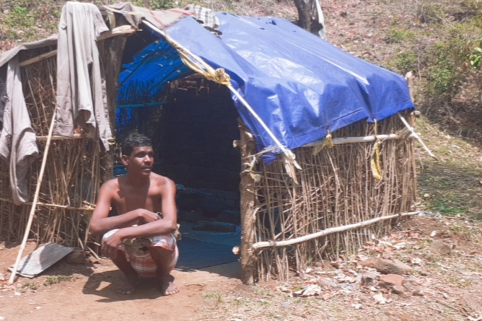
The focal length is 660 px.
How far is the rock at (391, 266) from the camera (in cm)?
564.1
